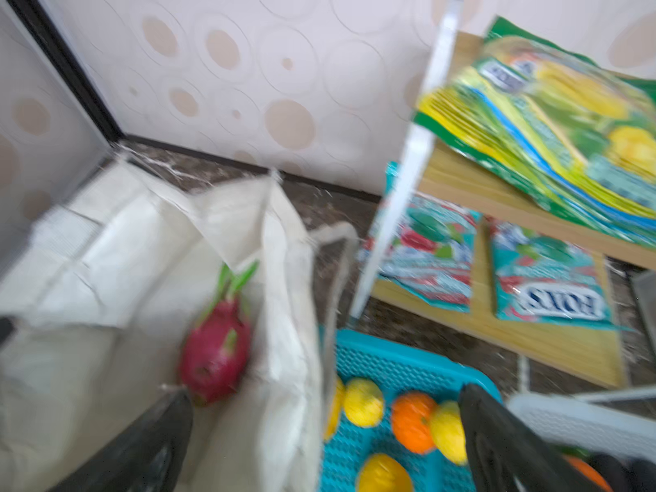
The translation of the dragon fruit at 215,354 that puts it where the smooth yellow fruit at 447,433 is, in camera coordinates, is 0.276 metres right, 0.069 metres down and 0.037 metres back.
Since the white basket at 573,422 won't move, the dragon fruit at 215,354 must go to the right in the image to meet it.
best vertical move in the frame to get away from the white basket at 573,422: up
